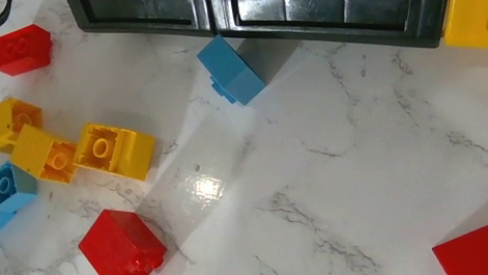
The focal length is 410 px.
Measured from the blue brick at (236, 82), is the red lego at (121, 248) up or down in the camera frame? Down
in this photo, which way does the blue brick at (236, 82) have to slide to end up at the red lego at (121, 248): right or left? Left
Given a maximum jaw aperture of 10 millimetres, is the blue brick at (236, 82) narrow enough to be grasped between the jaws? Nope
